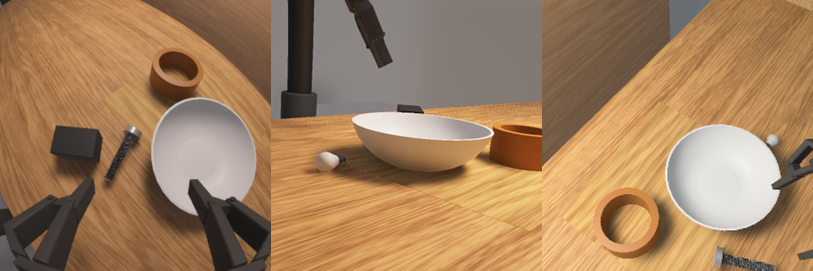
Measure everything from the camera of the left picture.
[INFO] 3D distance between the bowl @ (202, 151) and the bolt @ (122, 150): 0.139 m
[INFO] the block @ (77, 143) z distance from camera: 0.212 m
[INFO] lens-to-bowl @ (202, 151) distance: 0.261 m
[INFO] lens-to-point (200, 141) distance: 0.266 m
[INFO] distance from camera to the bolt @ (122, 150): 0.237 m
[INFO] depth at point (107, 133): 0.268 m
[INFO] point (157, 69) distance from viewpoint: 0.256 m
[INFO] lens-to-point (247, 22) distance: 0.363 m
